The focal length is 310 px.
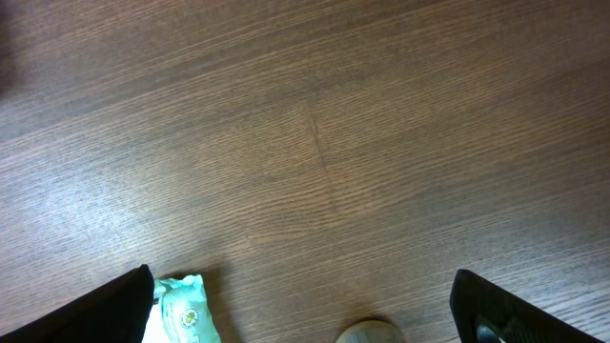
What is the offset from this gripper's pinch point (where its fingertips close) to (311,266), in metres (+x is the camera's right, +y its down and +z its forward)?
(0.007, 0.042, 0.152)

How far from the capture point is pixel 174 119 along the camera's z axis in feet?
0.819

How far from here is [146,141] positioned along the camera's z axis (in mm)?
250

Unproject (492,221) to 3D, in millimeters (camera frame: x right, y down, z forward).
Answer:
(152, 41, 246)

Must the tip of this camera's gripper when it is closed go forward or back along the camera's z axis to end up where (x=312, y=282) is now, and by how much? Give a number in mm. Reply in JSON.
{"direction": "forward", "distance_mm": 152}

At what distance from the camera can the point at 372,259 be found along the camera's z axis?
0.809 feet

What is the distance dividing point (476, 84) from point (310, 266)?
19.8 cm

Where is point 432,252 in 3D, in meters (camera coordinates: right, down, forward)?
(0.104, 0.065, 0.246)

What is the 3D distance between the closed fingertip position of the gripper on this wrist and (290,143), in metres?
0.164

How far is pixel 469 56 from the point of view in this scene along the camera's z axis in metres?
0.247

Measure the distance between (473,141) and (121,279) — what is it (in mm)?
254

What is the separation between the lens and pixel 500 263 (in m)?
0.245

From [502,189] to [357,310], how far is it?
0.151 m

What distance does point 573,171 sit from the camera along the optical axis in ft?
0.805

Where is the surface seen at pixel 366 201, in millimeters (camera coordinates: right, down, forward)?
(51, 25, 247)

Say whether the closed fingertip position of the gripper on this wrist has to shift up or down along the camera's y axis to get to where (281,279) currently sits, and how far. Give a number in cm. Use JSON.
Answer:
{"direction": "down", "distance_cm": 5.3}

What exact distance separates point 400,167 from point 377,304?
111 mm

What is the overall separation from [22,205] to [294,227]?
0.736 ft

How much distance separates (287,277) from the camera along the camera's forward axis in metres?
0.247

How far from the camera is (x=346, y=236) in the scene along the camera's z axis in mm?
247

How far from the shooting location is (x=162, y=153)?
0.819 feet

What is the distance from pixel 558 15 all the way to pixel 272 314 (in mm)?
333
